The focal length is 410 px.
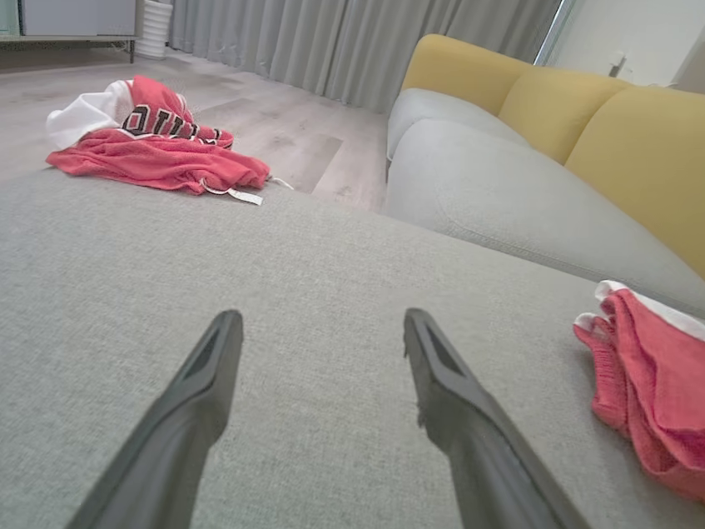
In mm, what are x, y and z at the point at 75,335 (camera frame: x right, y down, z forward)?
(-146, 37, 200)

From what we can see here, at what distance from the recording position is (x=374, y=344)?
0.841ft

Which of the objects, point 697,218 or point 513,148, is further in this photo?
point 513,148

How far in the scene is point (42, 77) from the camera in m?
1.828

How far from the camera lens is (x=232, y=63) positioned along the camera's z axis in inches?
141.44

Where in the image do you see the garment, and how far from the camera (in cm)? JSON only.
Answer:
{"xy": [687, 388], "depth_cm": 24.0}

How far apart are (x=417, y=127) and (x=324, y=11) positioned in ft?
8.102

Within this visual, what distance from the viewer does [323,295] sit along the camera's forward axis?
285mm

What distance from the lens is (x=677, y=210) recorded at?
976mm

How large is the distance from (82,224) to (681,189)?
1.205 m

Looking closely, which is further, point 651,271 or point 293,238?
point 651,271

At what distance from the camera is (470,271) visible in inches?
15.41

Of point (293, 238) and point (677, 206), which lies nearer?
point (293, 238)

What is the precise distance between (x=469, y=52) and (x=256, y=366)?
2.915 m

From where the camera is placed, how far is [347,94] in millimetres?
3622

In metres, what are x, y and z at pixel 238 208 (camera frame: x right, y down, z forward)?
(-0.105, -0.052, 0.374)

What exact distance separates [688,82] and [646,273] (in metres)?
1.367

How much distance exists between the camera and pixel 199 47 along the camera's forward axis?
356.0 centimetres
